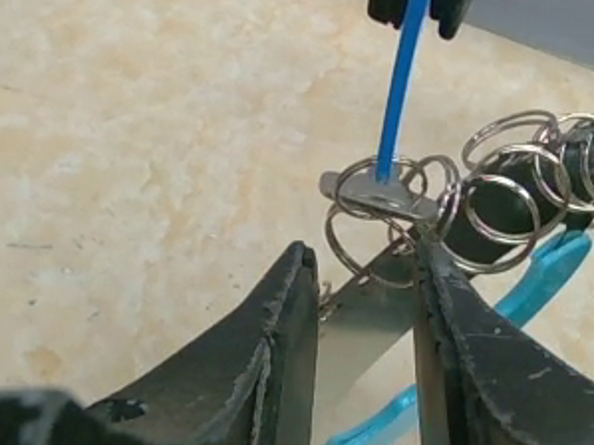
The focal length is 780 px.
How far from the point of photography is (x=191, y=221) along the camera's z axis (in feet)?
1.579

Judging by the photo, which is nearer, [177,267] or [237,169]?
[177,267]

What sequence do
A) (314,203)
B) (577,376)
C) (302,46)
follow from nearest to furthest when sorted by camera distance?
(577,376) → (314,203) → (302,46)

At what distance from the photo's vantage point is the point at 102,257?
0.458 m

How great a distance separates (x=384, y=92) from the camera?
1.901ft

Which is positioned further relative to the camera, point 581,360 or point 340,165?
point 340,165

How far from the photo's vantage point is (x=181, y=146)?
524 millimetres

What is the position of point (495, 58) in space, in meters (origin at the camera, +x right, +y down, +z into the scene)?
(0.164, -0.136, 0.624)

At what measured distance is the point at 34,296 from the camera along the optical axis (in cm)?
43.8

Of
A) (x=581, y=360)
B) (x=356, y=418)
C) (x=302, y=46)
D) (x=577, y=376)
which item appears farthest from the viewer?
(x=302, y=46)

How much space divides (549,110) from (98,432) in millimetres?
590

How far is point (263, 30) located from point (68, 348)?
0.310m

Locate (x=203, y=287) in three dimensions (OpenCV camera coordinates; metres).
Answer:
(-0.052, 0.036, 0.450)

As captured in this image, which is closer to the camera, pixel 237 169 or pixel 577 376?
pixel 577 376

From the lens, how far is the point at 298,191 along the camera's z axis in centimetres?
50.6

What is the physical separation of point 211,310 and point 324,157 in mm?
143

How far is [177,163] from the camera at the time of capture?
0.513 meters

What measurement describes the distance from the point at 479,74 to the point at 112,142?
0.289m

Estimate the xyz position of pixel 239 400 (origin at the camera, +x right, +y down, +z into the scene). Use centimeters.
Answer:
(-0.6, 1.7, 7.8)

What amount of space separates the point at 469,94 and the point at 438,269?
19.22 inches

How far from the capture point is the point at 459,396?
0.081 m

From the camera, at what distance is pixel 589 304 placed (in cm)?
46.4

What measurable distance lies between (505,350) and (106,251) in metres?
0.392
